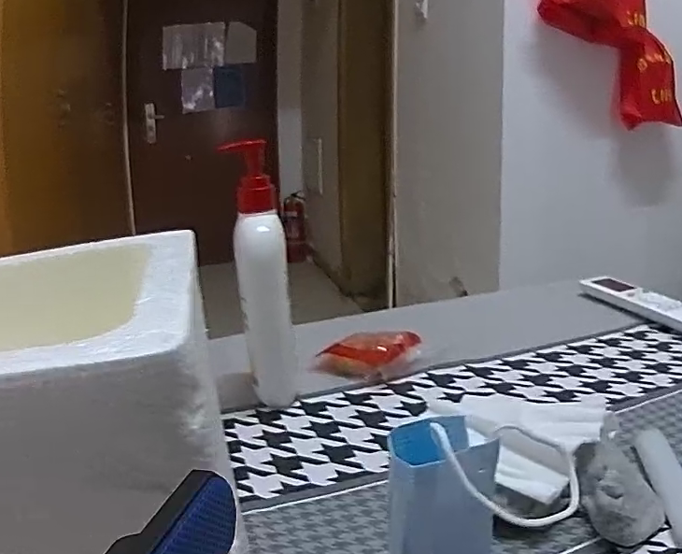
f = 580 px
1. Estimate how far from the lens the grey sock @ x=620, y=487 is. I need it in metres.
0.253 m.
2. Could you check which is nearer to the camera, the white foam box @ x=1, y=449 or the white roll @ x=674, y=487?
The white foam box.
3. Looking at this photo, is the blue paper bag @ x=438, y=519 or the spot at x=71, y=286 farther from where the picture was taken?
The spot at x=71, y=286.
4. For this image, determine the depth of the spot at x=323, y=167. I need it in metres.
3.283 m.
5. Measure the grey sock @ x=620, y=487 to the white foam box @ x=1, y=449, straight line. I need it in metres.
0.271 m.
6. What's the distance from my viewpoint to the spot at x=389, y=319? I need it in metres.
0.605 m.
